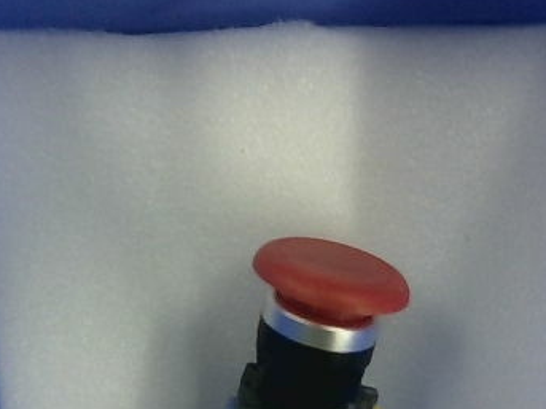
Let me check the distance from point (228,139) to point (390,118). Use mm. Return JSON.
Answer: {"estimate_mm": 42}
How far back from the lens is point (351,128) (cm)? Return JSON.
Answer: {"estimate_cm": 19.5}
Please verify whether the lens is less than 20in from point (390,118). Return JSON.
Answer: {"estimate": true}
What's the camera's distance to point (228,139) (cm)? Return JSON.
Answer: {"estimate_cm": 19.5}
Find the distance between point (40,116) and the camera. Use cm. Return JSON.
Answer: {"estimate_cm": 19.1}
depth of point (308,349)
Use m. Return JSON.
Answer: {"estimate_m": 0.166}
